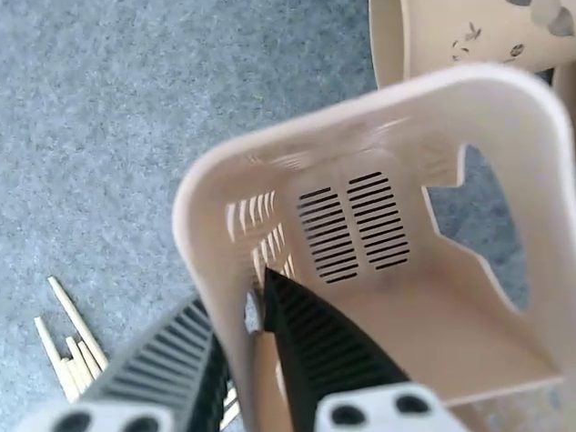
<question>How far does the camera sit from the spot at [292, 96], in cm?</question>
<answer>24.0 cm</answer>
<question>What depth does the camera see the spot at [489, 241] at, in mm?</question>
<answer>225 mm</answer>
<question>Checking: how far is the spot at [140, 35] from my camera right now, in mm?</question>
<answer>256 mm</answer>
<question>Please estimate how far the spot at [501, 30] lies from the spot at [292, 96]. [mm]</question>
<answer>112 mm</answer>
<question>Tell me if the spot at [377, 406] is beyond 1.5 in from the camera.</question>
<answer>yes</answer>
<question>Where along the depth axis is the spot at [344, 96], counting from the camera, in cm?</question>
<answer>23.4 cm</answer>
